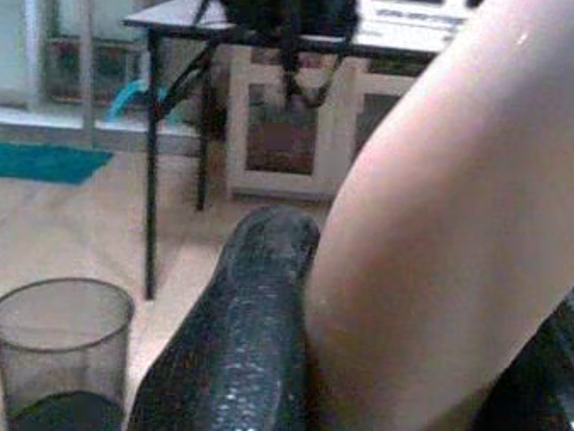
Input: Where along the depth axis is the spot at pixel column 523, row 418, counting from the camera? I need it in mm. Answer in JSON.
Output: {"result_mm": 62}
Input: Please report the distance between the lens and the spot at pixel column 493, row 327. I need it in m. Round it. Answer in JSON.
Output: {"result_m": 0.06}
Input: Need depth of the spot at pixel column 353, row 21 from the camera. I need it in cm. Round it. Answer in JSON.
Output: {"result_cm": 127}
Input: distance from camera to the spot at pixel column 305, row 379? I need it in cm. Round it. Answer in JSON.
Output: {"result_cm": 7}
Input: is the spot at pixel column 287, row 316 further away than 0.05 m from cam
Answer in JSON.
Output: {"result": true}
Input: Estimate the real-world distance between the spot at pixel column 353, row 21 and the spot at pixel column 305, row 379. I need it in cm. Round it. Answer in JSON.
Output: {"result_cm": 127}
